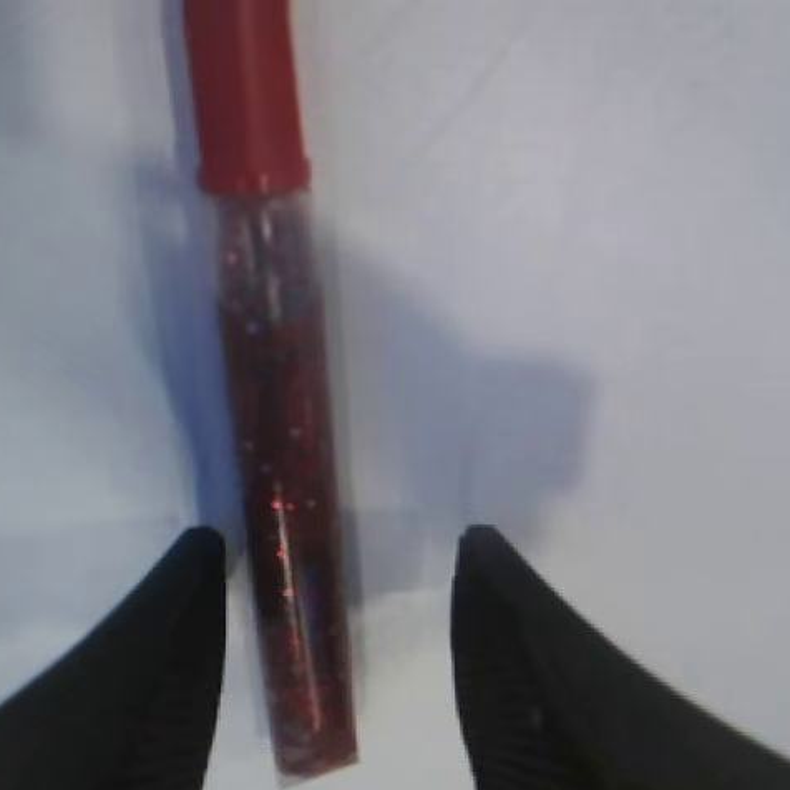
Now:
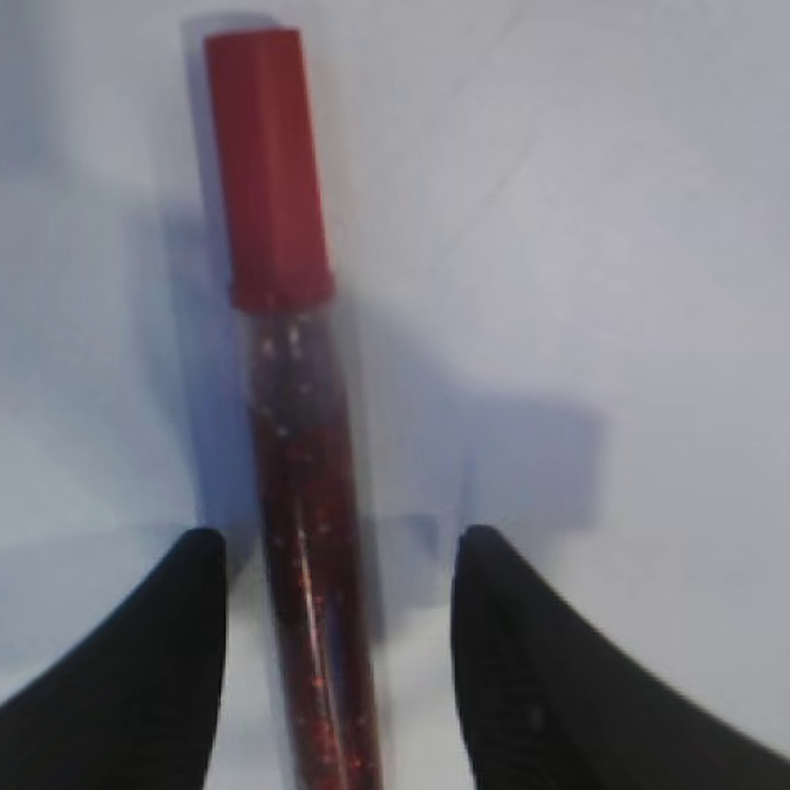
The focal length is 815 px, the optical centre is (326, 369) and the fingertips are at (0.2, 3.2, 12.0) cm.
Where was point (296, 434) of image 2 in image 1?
[266, 330]
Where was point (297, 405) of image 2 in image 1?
[269, 300]
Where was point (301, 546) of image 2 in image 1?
[272, 449]
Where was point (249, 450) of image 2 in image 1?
[221, 365]
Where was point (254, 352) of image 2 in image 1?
[223, 241]
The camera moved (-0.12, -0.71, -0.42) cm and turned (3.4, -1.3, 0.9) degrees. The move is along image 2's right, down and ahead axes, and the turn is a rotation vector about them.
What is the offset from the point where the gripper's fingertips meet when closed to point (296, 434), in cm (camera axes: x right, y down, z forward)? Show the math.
Match in image 1: (266, 330)
Lens distortion: small
Without the rotation = (266, 330) rotated by (-3.4, 1.3, -0.9) degrees = (284, 379)
Shift in y = 379 − 434 = -55 px
Pixels from centre = 379 − 369 = 10 px
Depth = (focal length × move down − pixels from centre × move ahead) / shift = (815 × (-0.71) − 10 × (-0.42)) / (-55) = (-578.65 − (-4.2)) / (-55) = -574.45 / (-55) = 10.4 cm
Right of the camera = (x − centre x) × depth / focal length = (296 − 326) × 10.4 / 815 = -0.4 cm
Down from the camera = (y − centre y) × depth / focal length = (434 − 369) × 10.4 / 815 = 0.8 cm
From the fingertips = (right, down, depth) − fingertips = (-0.4, 0.8, 10.4) − (0.2, 3.2, 12.0) = (-0.6, -2.4, -1.6) cm
Between the fingers? no
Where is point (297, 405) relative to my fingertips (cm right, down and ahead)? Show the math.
Match in image 1: (269, 300)
Lens distortion: small
Without the rotation = (269, 300) rotated by (-3.4, 1.3, -0.9) degrees = (287, 349)
Shift in y = 349 − 405 = -56 px
Pixels from centre = 349 − 369 = -20 px
Depth = (focal length × move down − pixels from centre × move ahead) / shift = (815 × (-0.71) − (-20) × (-0.42)) / (-56) = (-578.65 − 8.4) / (-56) = -587.05 / (-56) = 10.5 cm
Right of the camera = (x − centre x) × depth / focal length = (297 − 326) × 10.5 / 815 = -0.4 cm
Down from the camera = (y − centre y) × depth / focal length = (405 − 369) × 10.5 / 815 = 0.5 cm
From the fingertips = (right, down, depth) − fingertips = (-0.4, 0.5, 10.5) − (0.2, 3.2, 12.0) = (-0.6, -2.7, -1.5) cm
Between the fingers? no
